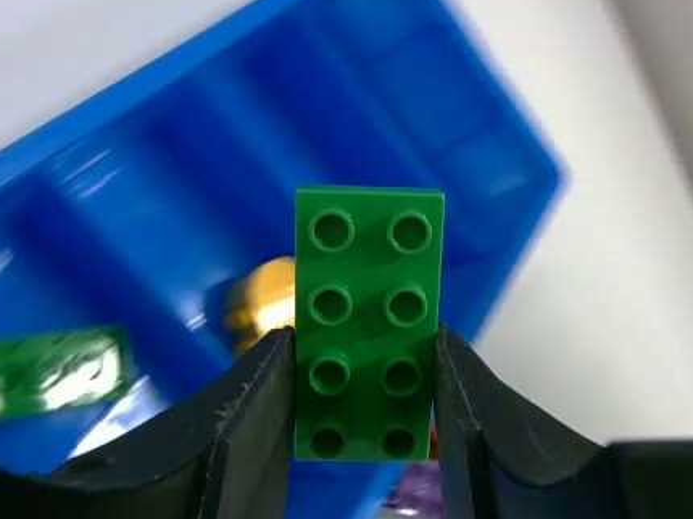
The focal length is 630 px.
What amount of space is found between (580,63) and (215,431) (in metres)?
0.659

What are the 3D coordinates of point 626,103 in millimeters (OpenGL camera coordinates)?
(313, 174, -685)

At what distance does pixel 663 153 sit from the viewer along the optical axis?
710 millimetres

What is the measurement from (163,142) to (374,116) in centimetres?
11.7

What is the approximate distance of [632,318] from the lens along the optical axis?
577 mm

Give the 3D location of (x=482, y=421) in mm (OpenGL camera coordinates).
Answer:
(19, -23, -87)

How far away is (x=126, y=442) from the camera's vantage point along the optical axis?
0.278 ft

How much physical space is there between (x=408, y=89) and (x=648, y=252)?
349mm

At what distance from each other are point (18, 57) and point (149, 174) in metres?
0.079

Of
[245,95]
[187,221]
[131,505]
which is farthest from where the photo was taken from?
[245,95]

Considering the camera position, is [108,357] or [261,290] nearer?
[108,357]

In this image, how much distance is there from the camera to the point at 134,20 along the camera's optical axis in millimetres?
354

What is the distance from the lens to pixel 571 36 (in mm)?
650

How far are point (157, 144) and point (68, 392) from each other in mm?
134

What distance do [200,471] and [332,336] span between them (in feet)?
0.215

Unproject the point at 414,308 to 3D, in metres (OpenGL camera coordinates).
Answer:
(0.015, -0.011, -0.136)

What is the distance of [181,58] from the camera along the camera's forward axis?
0.865ft

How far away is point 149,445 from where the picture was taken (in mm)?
82

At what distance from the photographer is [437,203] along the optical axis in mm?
132

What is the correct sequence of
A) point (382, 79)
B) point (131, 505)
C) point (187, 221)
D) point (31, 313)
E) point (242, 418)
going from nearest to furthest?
1. point (131, 505)
2. point (242, 418)
3. point (31, 313)
4. point (187, 221)
5. point (382, 79)

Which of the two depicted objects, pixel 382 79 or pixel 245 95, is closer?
pixel 245 95

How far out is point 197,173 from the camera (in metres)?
0.344

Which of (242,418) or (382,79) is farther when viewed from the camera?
(382,79)
